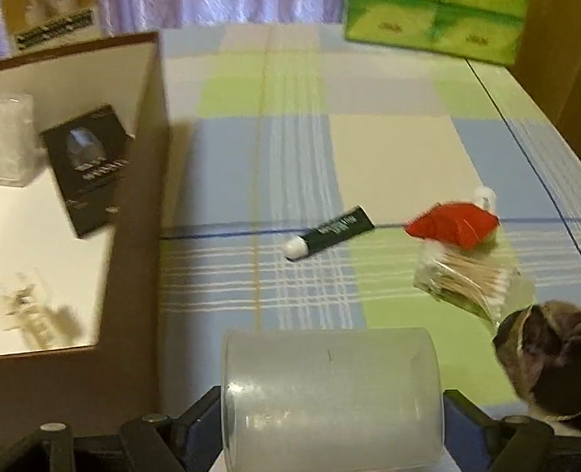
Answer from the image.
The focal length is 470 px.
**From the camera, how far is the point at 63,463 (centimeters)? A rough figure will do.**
7 centimeters.

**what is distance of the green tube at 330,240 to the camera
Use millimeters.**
Estimated at 374 millimeters.

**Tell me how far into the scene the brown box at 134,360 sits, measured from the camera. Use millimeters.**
Estimated at 231 millimeters.

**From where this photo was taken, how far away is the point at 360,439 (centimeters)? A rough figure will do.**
13 centimeters.

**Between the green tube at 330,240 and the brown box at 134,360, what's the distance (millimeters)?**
Close to 194 millimeters.

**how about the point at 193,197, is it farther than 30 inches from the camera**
no

